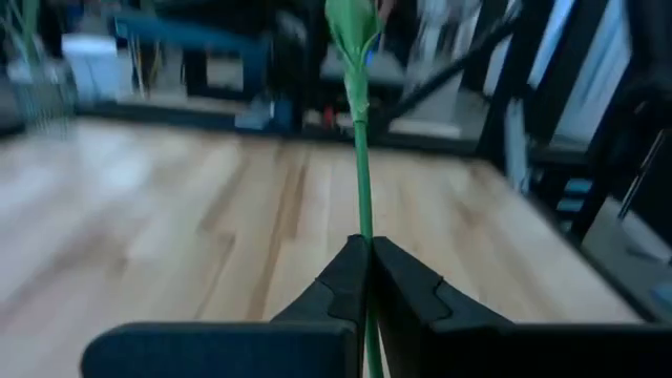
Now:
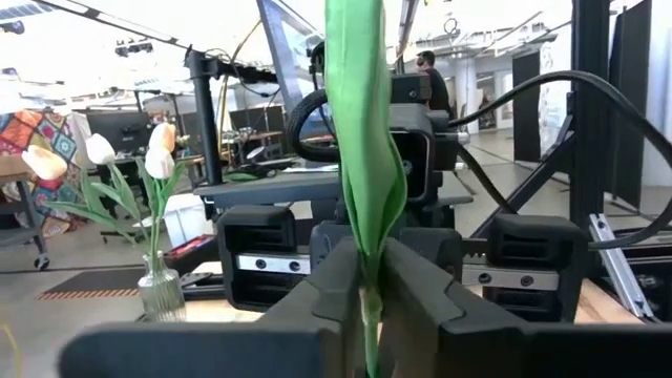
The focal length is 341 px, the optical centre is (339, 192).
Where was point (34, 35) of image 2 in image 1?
out of view
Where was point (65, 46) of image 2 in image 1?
out of view
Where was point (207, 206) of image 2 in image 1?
[119, 40]
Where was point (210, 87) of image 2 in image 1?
out of view
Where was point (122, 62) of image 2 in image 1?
out of view
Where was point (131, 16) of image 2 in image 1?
out of view
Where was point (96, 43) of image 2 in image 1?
out of view
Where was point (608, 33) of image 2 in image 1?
out of view
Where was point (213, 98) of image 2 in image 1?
out of view
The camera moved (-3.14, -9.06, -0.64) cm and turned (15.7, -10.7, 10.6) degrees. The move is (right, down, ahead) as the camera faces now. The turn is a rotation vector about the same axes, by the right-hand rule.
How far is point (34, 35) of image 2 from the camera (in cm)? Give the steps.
Match in image 1: out of view, so can't triangulate
Depth ≈ 434.9 cm
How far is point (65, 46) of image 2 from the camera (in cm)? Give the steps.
Match in image 1: out of view, so can't triangulate
Depth ≈ 448.2 cm
